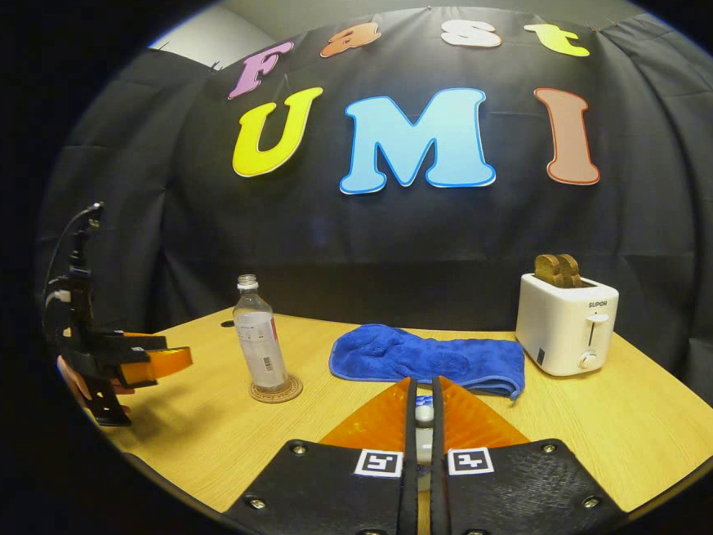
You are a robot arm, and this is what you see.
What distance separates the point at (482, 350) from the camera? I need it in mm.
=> ~389 millimeters
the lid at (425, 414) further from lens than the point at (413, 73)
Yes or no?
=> no
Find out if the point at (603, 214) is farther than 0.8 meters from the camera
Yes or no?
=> no
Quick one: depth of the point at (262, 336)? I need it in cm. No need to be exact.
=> ~34 centimeters
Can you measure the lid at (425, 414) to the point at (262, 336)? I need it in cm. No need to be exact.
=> ~30 centimeters
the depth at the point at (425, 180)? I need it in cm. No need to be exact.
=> ~53 centimeters
